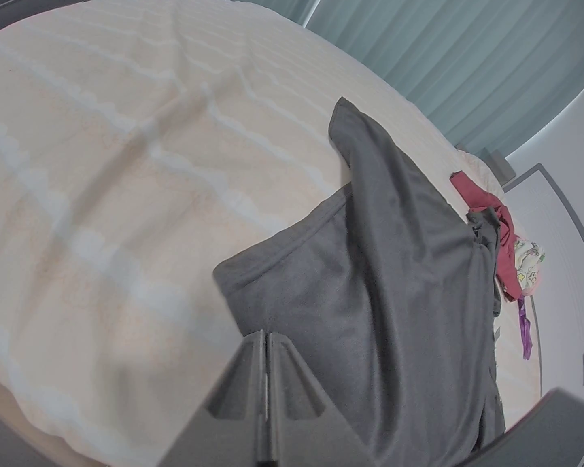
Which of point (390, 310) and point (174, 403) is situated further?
point (390, 310)

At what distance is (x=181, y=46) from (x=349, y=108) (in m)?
0.28

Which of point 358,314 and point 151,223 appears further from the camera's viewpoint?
point 358,314

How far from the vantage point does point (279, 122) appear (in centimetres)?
20.6

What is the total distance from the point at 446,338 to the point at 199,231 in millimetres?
241

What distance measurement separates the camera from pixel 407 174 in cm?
31.3

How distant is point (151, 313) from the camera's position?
0.08m

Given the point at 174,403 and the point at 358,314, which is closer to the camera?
the point at 174,403

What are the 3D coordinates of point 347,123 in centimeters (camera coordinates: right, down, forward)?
(8.4, -15.8, 28.2)

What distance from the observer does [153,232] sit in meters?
0.10

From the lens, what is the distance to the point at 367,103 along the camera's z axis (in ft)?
1.44

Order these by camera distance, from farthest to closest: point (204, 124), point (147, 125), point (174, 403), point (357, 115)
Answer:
1. point (357, 115)
2. point (204, 124)
3. point (147, 125)
4. point (174, 403)

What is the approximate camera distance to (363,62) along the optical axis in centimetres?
114.5

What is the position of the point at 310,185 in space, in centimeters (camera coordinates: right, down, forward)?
(1.6, -4.2, 18.0)

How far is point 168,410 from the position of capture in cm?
6.6

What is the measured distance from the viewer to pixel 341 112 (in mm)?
299

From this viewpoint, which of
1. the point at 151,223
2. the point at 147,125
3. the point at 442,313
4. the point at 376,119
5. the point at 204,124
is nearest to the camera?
the point at 151,223

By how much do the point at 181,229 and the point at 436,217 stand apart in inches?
13.65

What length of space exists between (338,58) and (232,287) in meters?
0.90

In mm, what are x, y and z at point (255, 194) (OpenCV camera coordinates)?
(-25, -28, 145)

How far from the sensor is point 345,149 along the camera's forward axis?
0.740 feet

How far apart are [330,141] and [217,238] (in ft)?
0.62

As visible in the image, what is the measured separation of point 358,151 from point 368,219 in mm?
89
